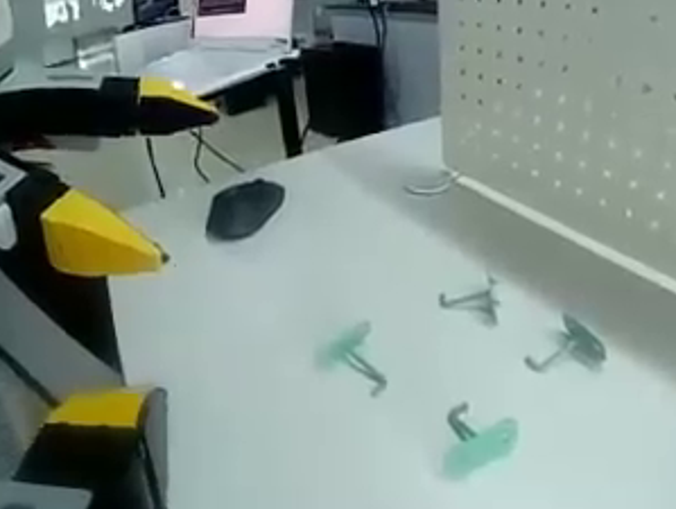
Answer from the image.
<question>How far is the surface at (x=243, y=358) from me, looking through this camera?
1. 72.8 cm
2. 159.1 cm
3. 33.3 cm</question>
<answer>3</answer>
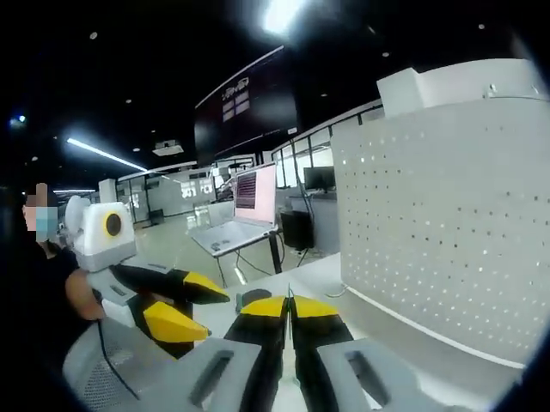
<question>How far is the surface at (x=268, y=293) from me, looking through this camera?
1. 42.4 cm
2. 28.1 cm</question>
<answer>1</answer>
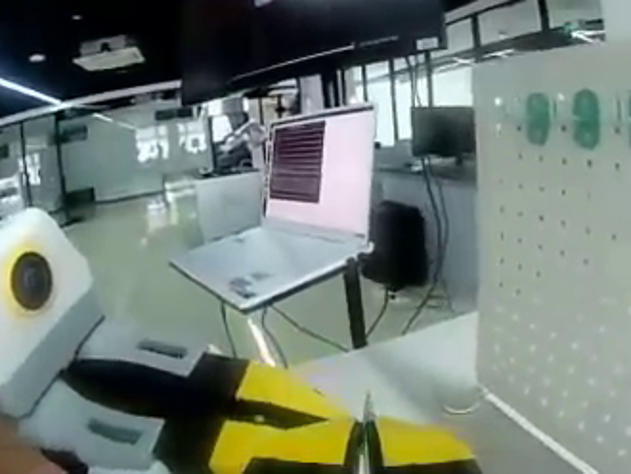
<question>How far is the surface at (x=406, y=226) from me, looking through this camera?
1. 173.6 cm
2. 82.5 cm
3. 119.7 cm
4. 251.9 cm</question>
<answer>4</answer>
